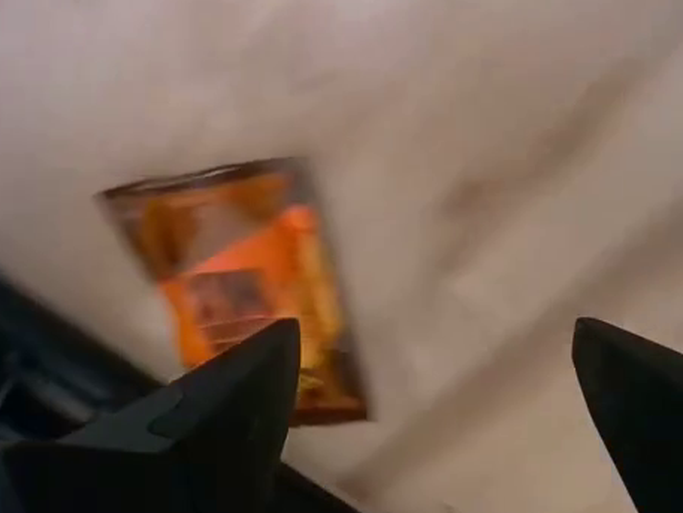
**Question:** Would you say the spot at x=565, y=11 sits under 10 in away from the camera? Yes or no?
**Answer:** yes

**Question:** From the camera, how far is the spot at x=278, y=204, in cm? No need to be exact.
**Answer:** approx. 18 cm

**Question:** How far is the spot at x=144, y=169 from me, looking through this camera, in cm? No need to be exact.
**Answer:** approx. 19 cm

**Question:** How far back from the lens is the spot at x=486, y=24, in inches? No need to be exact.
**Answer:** approx. 6 in

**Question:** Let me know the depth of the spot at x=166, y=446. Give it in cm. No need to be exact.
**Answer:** approx. 6 cm

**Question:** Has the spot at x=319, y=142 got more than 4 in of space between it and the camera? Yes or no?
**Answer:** yes

